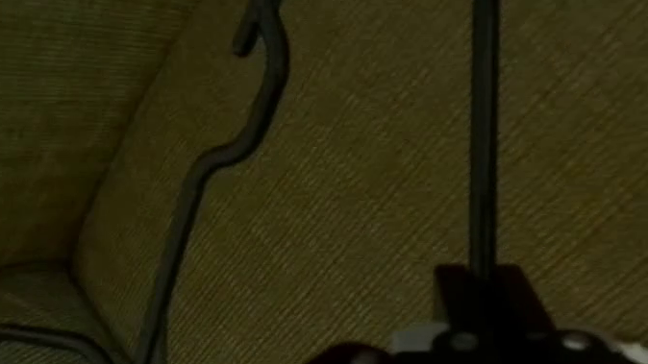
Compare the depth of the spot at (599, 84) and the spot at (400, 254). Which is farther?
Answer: The spot at (400, 254).
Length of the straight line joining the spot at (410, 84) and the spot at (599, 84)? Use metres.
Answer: 0.085 metres.
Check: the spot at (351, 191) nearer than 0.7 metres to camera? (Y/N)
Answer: Y.
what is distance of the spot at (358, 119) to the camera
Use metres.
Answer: 0.344 metres.
